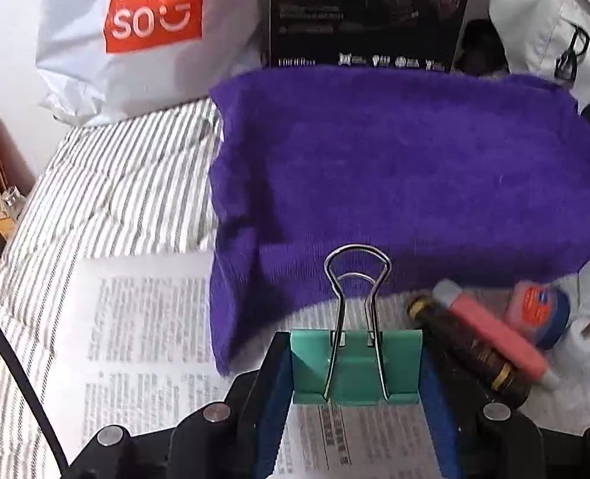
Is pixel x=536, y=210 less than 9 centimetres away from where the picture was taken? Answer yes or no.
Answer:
no
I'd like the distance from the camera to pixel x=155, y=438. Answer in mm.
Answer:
72
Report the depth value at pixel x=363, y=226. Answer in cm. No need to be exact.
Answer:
22
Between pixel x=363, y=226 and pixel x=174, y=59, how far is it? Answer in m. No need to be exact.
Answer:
0.22
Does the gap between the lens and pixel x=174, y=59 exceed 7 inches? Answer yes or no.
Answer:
yes
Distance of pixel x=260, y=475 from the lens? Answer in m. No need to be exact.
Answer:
0.07
